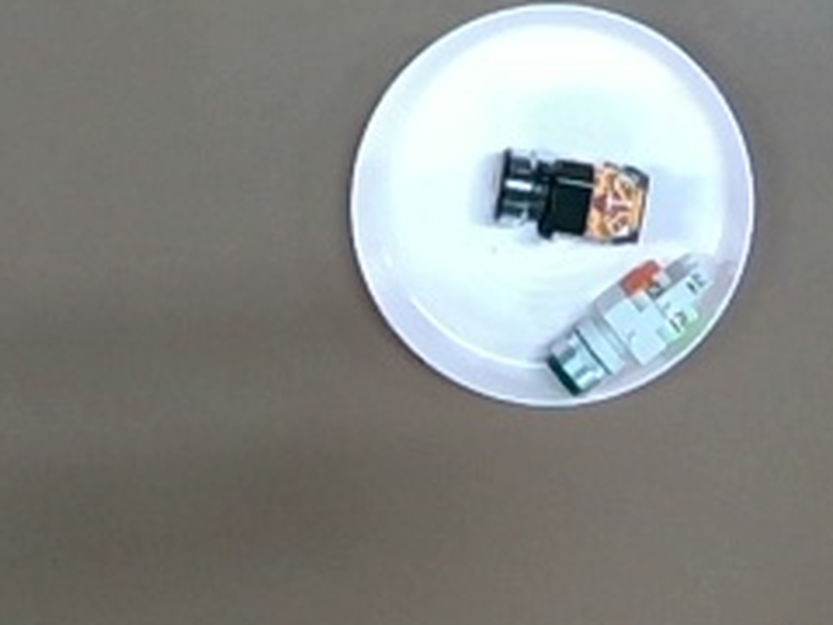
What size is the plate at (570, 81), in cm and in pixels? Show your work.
Real span: about 18.4 cm
Edges: (551, 5), (551, 404)
Apparent span = 404 - 5 = 399 px
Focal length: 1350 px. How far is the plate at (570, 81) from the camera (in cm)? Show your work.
Distance = focal length * real span / apparent span = 1350 * 18.4 / 399 = 62.3 cm
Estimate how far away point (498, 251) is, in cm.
63.2
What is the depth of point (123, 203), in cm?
63.3
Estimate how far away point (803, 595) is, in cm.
64.8
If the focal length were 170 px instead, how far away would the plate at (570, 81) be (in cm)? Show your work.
Distance = focal length * real span / apparent span = 170 * 18.4 / 399 = 7.8 cm
